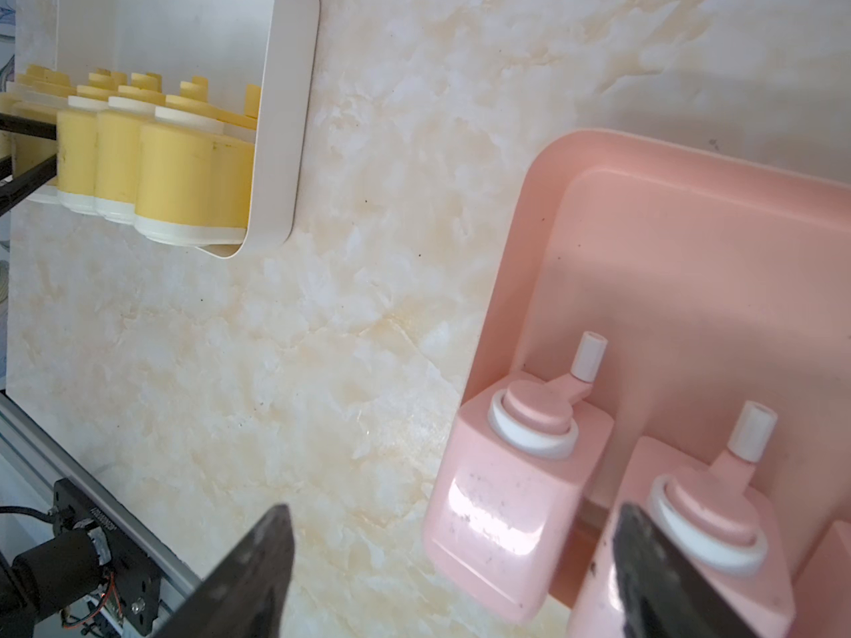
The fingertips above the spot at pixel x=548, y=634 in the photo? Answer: Yes.
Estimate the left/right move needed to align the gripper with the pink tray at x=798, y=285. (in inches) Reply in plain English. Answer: Centering the tool tip on the pink tray at x=798, y=285 calls for a sideways translation of 5.4 inches to the right.
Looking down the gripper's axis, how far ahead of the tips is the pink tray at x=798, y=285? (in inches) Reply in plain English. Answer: Depth-wise, along the approach, the pink tray at x=798, y=285 lies in front of the fingers by 3.9 inches.
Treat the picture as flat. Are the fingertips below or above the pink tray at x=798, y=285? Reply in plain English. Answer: The fingertips appear below the pink tray at x=798, y=285 in the picture.
